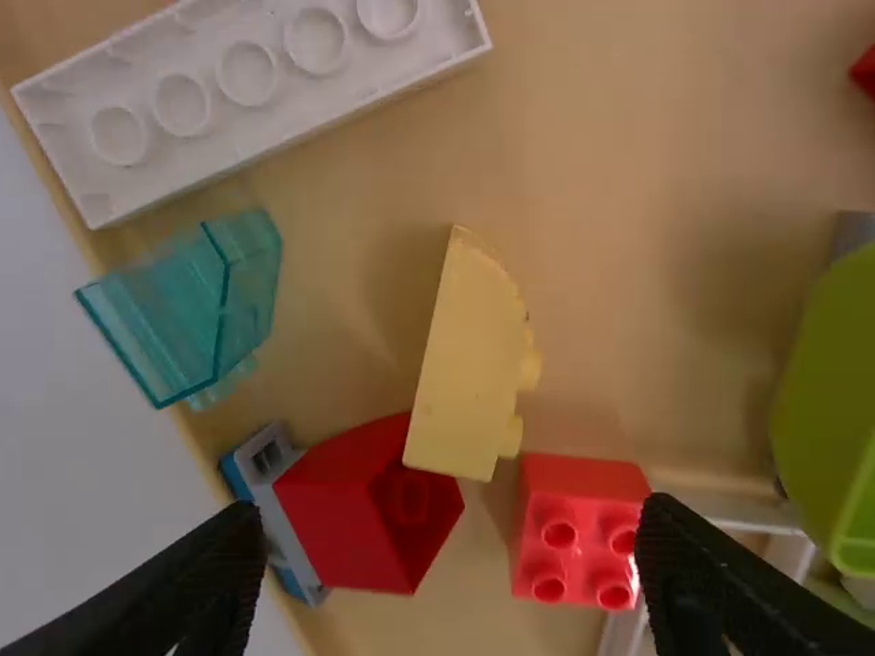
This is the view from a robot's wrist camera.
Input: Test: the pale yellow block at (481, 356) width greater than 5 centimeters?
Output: No.
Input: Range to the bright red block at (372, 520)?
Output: 12 centimeters.
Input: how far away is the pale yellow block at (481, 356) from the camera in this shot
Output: 11 centimeters.
